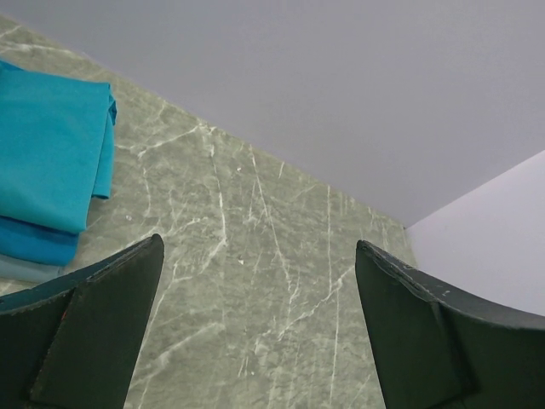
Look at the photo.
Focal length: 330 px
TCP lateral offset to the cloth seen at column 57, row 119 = 22 cm to the left
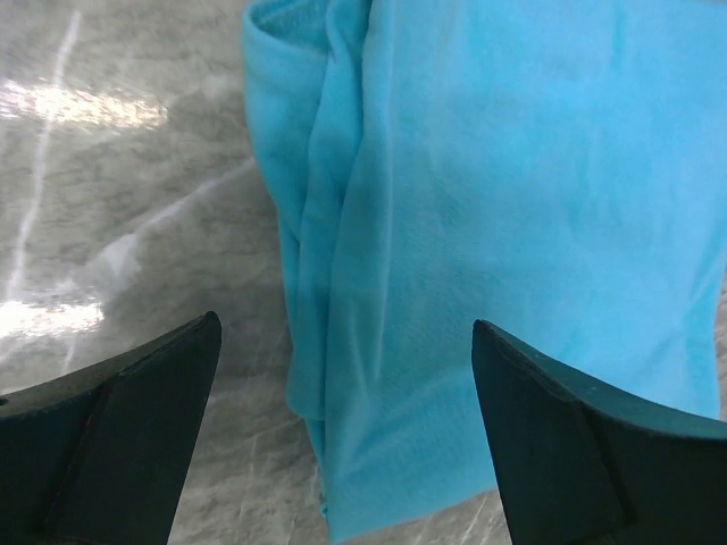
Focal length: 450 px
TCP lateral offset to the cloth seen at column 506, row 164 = 6 cm to the right
